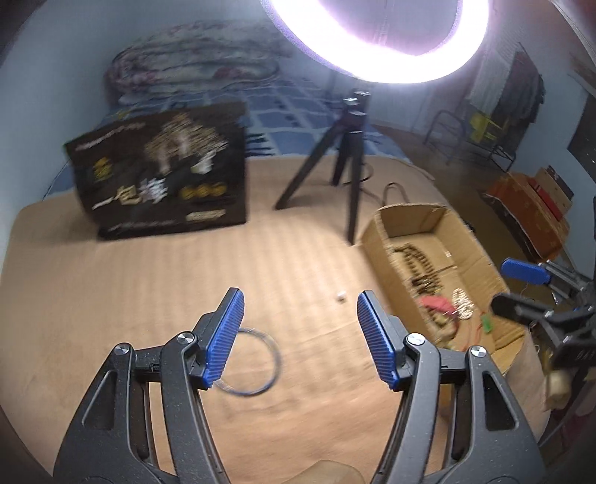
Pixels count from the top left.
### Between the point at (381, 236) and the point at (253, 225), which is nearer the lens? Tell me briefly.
Going with the point at (381, 236).

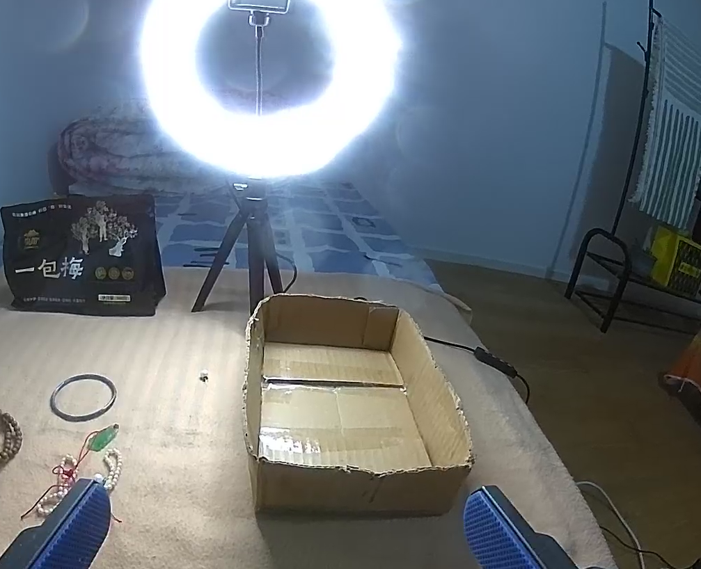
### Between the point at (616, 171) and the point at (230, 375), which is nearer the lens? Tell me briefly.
Going with the point at (230, 375).

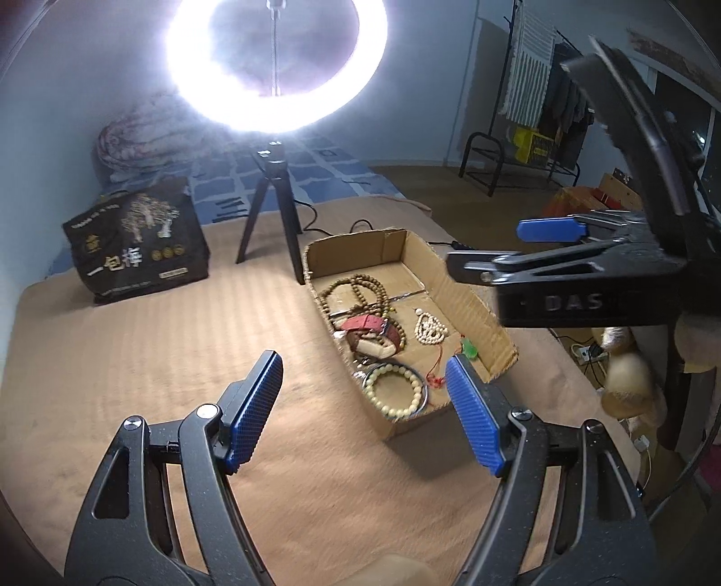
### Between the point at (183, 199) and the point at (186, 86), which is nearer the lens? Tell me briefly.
Going with the point at (186, 86).

